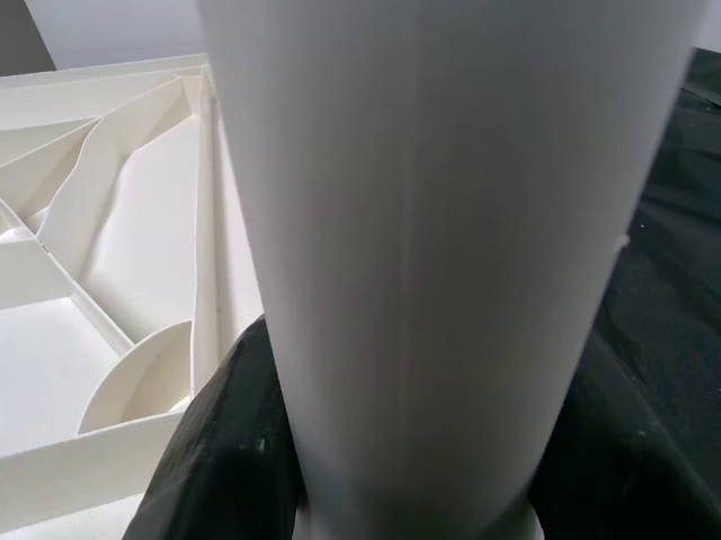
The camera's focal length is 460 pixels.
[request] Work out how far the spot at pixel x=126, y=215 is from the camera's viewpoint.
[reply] approximately 24.2 cm
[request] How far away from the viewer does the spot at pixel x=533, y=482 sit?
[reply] approximately 6.2 cm
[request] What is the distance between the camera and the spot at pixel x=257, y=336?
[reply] approximately 6.6 cm
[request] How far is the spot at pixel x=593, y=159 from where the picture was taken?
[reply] approximately 4.8 cm
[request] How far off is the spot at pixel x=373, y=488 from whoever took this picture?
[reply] approximately 5.8 cm
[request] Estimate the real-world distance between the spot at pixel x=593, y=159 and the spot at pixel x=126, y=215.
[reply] approximately 24.5 cm
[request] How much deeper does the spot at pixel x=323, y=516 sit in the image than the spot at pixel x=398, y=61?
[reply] approximately 2.2 cm
